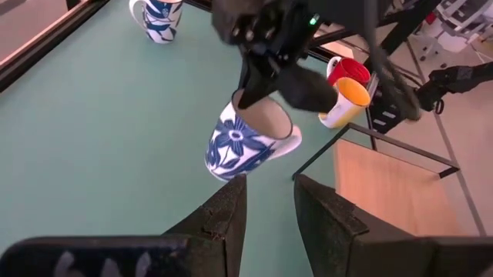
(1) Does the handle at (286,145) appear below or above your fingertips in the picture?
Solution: above
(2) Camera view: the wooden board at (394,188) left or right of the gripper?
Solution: right
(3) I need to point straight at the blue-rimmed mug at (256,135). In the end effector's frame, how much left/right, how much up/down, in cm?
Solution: left by 0.3 cm, then down by 3.1 cm
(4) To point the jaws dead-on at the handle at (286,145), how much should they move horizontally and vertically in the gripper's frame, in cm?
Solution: right by 3.4 cm, then down by 4.9 cm
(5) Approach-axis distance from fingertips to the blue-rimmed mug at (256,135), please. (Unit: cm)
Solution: approximately 15.8 cm
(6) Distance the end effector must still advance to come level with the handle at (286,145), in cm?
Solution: approximately 17.6 cm
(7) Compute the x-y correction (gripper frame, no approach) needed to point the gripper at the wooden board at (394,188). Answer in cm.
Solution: right by 20.1 cm, then down by 13.2 cm
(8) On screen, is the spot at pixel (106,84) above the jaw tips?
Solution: yep
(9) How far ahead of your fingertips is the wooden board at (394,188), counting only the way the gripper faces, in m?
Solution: approximately 0.218 m
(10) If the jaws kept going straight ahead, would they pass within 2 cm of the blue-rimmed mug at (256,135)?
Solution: nope
